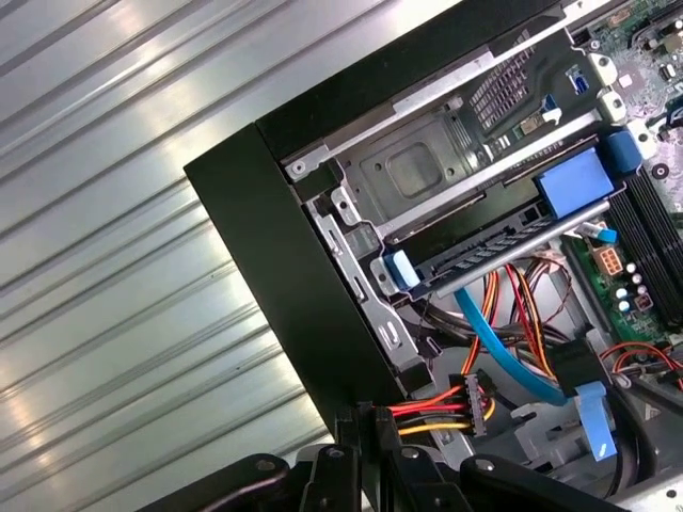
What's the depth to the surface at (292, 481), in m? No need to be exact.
0.10 m
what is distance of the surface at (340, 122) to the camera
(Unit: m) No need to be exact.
0.17 m
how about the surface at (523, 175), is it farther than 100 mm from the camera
Yes
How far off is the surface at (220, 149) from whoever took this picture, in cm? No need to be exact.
17 cm
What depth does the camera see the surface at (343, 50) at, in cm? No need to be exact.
34 cm
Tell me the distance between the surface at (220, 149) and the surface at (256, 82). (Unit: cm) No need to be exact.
20 cm
